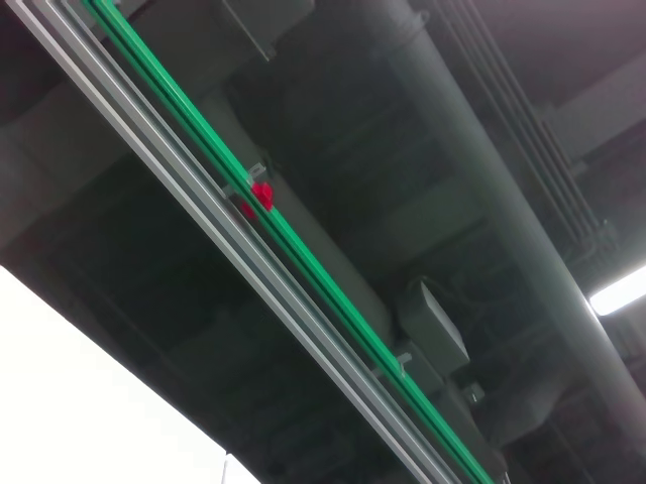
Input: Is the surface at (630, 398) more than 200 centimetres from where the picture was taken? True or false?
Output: true
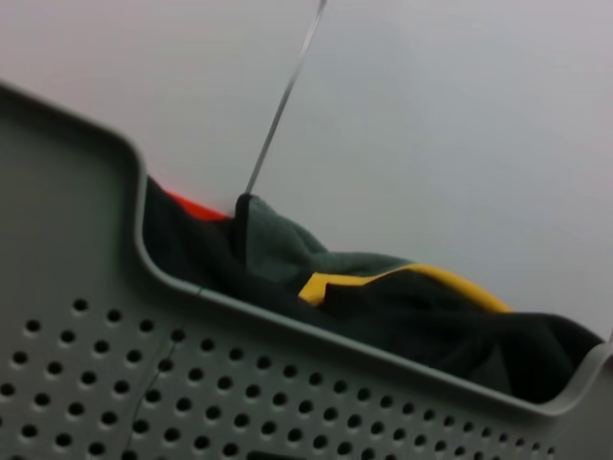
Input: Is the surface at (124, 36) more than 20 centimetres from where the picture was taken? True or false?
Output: true
